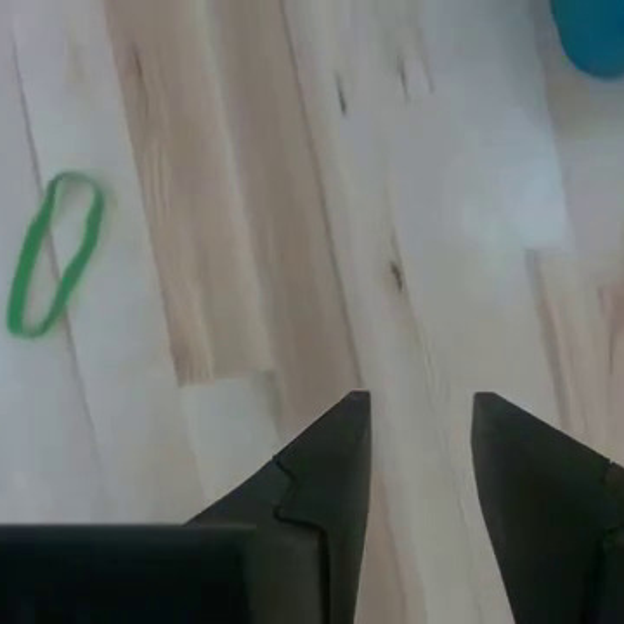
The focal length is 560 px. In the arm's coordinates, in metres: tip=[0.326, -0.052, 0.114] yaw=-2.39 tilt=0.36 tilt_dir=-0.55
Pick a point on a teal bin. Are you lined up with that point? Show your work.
Teal bin: at (623, 35)
Spot straight below the gripper: (424, 357)
Gap right in the picture ≈ 0.061 m
Gap up in the picture ≈ 0.106 m
Picture right, in the arm's axes = (cos(yaw), sin(yaw)) = (cos(-2.39), sin(-2.39)) = (-0.731, -0.683)
Picture up, in the arm's axes = (-sin(yaw), cos(yaw)) = (0.683, -0.731)
Move = gap right * picture right + gap up * picture up = 0.061 * (-0.731, -0.683) + 0.106 * (0.683, -0.731) = (0.028, -0.119) m
Goal = tip + move = (0.326, -0.052) + (0.028, -0.119) = (0.354, -0.171) m
Distance to move = sqrt(0.028^2 + (-0.119)^2) = 0.122 m
Lined up (within 0.02 m)? 0.122 >= 0.02, so no
